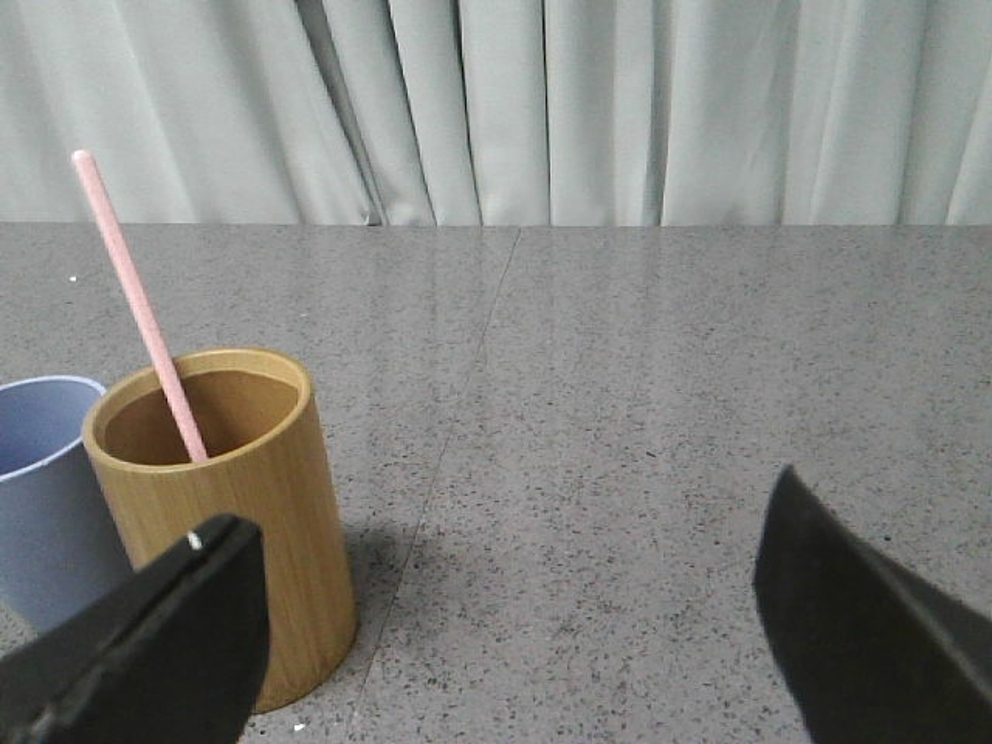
Distance from the jaw tips to the pale pink chopstick seen at <141, 301> along the approach axis in inches? Answer in JSON. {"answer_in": 7.7}
Should you shift left or right to be lined up with the pale pink chopstick seen at <141, 301>? Answer in JSON. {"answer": "left"}
